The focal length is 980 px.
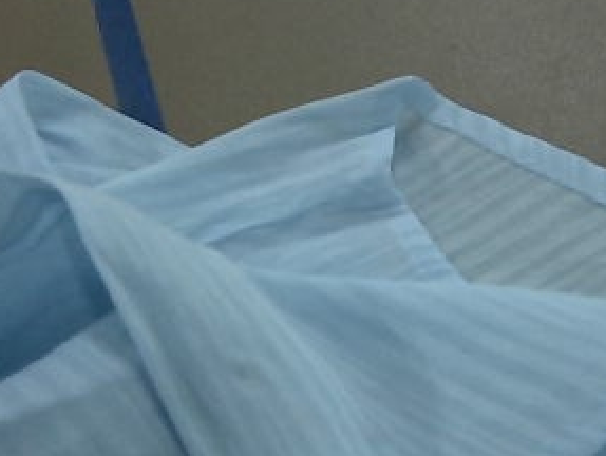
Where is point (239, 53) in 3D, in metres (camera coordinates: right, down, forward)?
(-0.016, -0.045, 0.253)

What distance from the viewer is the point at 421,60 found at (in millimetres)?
241

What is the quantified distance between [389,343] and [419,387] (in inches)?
0.44

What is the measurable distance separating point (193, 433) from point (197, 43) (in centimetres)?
11.2

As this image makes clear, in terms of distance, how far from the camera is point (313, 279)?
0.672 ft

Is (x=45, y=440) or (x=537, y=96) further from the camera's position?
(x=537, y=96)

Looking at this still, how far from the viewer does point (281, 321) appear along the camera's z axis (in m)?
0.20

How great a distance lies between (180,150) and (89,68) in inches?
1.58

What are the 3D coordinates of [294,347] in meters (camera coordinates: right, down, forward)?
(-0.002, 0.024, 0.198)

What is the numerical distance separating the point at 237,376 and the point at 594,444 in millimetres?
69

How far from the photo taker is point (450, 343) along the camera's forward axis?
0.20 meters

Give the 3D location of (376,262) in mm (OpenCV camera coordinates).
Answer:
(16, 8, 211)

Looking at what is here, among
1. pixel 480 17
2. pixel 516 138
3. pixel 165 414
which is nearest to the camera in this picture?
pixel 165 414

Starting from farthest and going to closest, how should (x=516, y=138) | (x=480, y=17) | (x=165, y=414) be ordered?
1. (x=480, y=17)
2. (x=516, y=138)
3. (x=165, y=414)

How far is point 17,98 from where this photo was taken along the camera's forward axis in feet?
0.77

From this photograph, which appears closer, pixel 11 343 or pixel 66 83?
pixel 11 343

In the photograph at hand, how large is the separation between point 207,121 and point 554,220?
0.293 ft

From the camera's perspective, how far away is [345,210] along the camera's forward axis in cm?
21.8

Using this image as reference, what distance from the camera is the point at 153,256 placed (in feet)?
0.66

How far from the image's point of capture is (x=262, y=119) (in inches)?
8.95

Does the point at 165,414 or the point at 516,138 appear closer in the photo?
the point at 165,414

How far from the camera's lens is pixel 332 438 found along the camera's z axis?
0.19 meters

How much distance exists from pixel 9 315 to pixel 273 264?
57 mm
